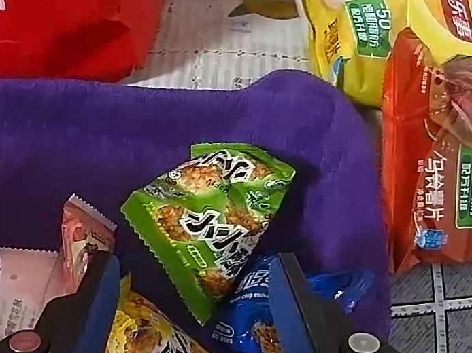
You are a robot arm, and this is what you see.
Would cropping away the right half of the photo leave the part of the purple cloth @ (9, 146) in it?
yes
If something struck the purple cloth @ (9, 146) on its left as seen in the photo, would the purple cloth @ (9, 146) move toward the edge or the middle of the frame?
the middle
